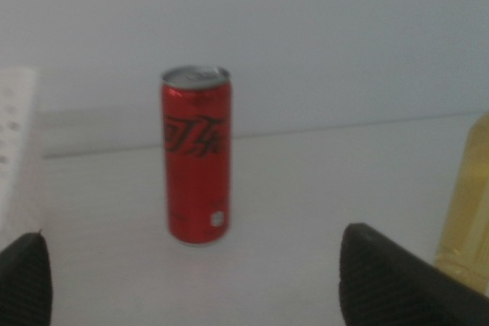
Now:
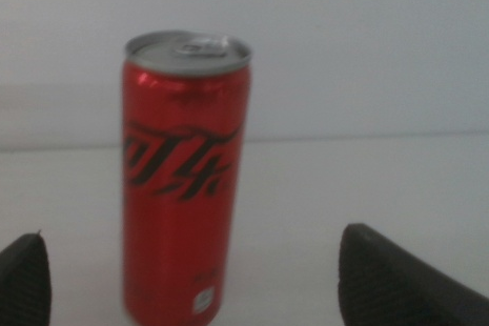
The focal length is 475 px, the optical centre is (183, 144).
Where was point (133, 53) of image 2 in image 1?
[164, 79]
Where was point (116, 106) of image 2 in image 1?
[150, 116]
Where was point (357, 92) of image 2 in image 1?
[323, 91]
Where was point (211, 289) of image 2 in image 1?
[222, 213]
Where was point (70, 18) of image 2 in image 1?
[116, 58]
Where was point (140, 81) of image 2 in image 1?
[171, 93]
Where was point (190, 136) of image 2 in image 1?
[200, 120]
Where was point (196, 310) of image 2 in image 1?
[212, 223]
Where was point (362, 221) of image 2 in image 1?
[327, 178]
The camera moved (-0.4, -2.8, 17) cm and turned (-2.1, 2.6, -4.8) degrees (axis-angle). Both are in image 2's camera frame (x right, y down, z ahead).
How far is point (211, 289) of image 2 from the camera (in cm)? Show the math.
Match in image 1: (222, 213)
Lens distortion: small
With the camera's turn undone = (222, 213) rotated by (2.1, -2.6, 4.8) degrees = (195, 197)
Shift in y = 197 - 289 = -92 px
Pixels from centre = 197 - 144 = 53 px
Depth = (focal length · move down - pixels from centre · move ahead) / shift = (475 · (-2.8) - 53 · 17) / (-92) = (-1330 - 901) / (-92) = -2231 / (-92) = 24.2 cm
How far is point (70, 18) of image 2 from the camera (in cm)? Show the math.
Match in image 1: (116, 58)
Lens distortion: small
With the camera's turn undone = (116, 58) rotated by (2.1, -2.6, 4.8) degrees = (102, 33)
Shift in x = 102 - 70 = 32 px
Pixels from centre = 102 - 183 = -81 px
Depth = (focal length · move right - pixels from centre · move ahead) / shift = (475 · (-0.4) - (-81) · 17) / 32 = (-190 - (-1377)) / 32 = 1187 / 32 = 37.1 cm
